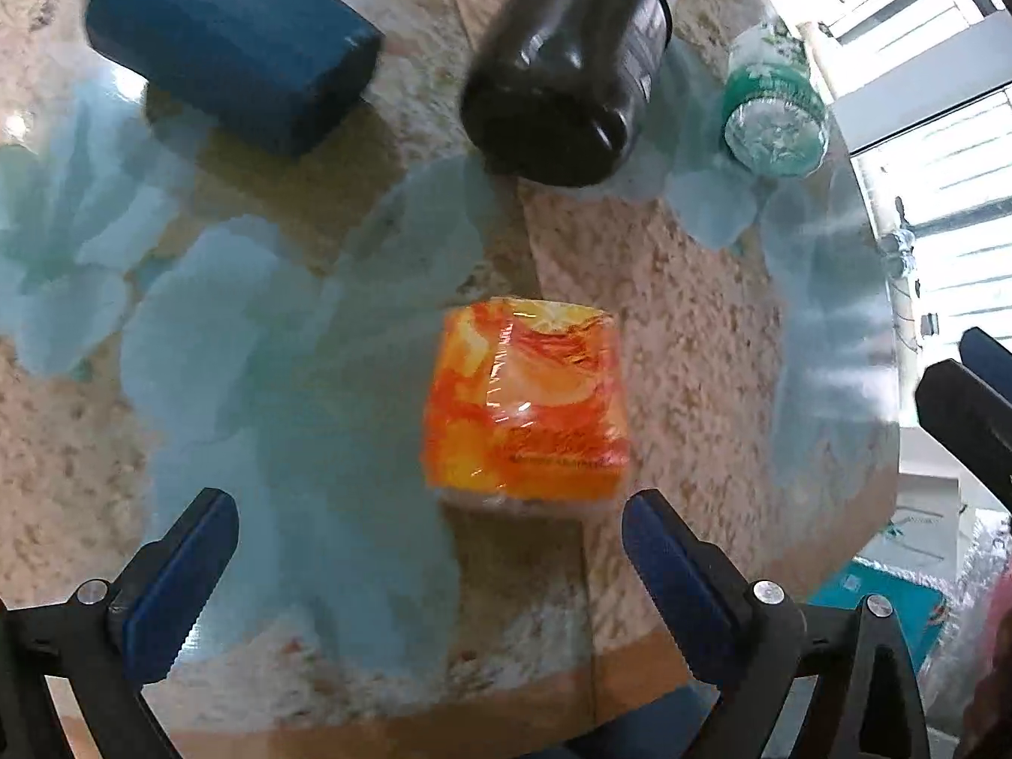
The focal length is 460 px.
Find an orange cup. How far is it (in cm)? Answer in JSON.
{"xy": [526, 408], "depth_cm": 12.0}
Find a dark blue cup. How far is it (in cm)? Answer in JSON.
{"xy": [237, 36], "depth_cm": 11.2}
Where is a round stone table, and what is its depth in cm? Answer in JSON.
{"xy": [673, 329], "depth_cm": 19.5}
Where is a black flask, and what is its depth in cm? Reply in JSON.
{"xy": [575, 51], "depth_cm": 12.0}
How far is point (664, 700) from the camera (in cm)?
19.0
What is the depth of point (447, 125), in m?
0.182
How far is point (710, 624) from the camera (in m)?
0.063
